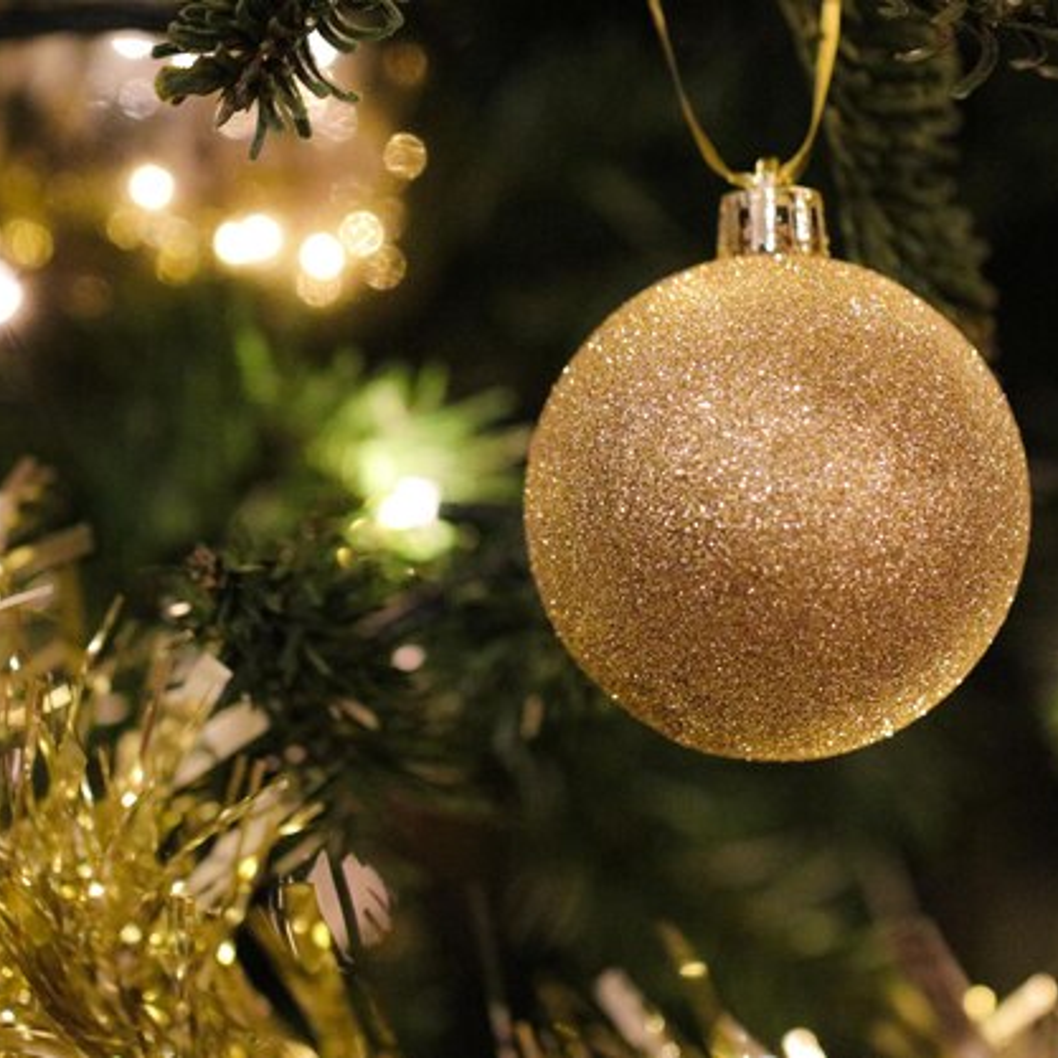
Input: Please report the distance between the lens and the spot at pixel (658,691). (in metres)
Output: Approximately 0.270 metres
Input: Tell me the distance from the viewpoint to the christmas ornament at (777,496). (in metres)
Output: Approximately 0.261 metres
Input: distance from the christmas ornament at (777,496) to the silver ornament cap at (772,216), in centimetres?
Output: Approximately 4.4 centimetres
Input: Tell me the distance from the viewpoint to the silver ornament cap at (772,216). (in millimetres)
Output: Approximately 287 millimetres
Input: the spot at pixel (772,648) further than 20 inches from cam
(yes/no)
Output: No
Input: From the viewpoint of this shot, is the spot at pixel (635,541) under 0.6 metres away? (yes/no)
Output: Yes
